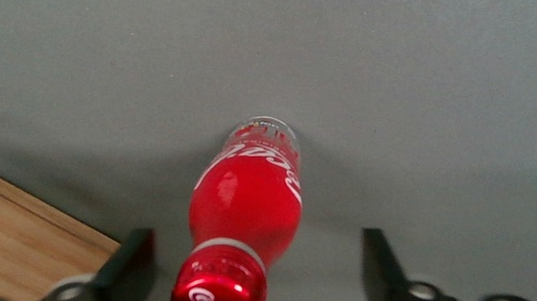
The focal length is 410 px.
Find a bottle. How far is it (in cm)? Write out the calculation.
Pixel: (246, 201)
Endpoints: (188, 217), (281, 254)
Size in pixels = √((281 − 188)² + (254 − 217)²) = 100 px
Physical size ≈ 4.4 cm
Distance = focal length × physical size / size in pixels = 410 × 4.4 / 100 = 18.0 cm
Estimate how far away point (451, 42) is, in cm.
28.9
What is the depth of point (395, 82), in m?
0.293
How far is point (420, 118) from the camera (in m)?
0.297
